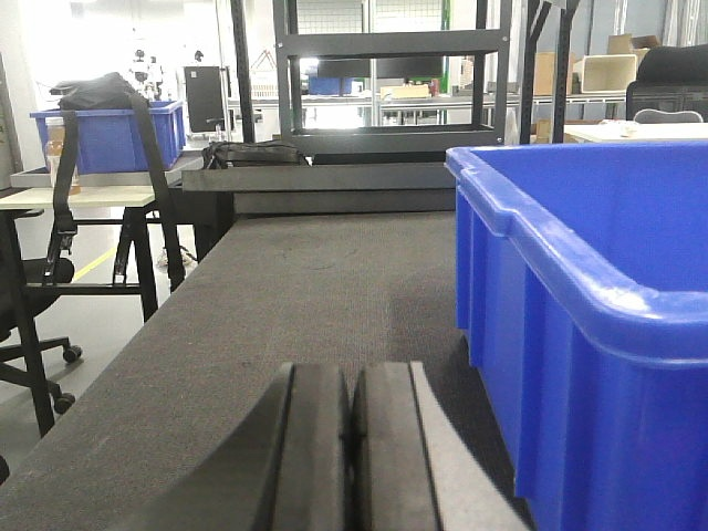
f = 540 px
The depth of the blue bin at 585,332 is 17.7 centimeters.
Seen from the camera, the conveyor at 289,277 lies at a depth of 67.8 centimeters.
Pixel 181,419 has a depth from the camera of 40.6 centimeters.
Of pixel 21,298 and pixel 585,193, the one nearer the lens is pixel 585,193.
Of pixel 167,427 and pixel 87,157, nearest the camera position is pixel 167,427.
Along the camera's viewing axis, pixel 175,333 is 54.5 centimeters out.
